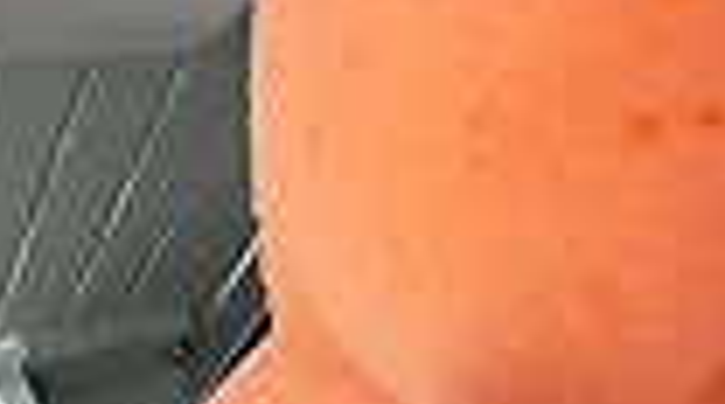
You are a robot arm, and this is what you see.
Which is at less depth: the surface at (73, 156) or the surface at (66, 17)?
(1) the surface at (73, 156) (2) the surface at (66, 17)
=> (2)
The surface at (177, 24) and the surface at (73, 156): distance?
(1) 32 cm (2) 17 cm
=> (1)
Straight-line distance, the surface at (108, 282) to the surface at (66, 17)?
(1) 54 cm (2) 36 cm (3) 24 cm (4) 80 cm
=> (1)
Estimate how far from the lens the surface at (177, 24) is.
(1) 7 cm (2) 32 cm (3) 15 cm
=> (2)
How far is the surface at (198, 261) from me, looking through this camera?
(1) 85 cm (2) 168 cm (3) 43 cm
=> (1)
